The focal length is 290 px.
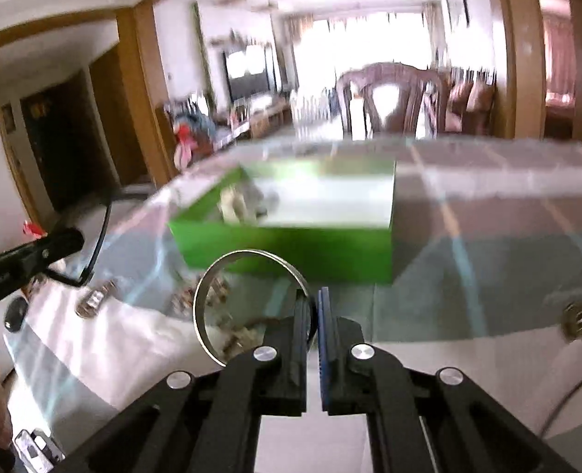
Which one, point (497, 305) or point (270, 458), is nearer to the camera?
point (270, 458)

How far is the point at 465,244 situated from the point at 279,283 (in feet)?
0.78

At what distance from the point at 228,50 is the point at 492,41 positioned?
3786mm

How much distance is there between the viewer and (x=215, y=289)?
33.6 cm

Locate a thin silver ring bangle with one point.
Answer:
(203, 289)

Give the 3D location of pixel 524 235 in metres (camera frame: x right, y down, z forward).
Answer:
(0.320, 0.002, 0.297)

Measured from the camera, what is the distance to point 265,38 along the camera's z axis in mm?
4646

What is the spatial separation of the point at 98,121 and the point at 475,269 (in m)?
4.65

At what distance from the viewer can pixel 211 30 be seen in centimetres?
336.9

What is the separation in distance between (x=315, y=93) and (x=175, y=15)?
281.8cm

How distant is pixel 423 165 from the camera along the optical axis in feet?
1.78

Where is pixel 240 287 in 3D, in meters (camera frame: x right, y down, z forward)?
(-0.061, 0.060, 0.334)

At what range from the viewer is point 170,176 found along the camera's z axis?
3.25 meters

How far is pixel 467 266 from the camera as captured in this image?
0.28 meters

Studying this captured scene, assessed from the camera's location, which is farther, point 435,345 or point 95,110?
point 95,110

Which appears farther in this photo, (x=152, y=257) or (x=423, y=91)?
(x=423, y=91)

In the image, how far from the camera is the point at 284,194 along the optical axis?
0.50 m

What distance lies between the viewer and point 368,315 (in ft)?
0.86
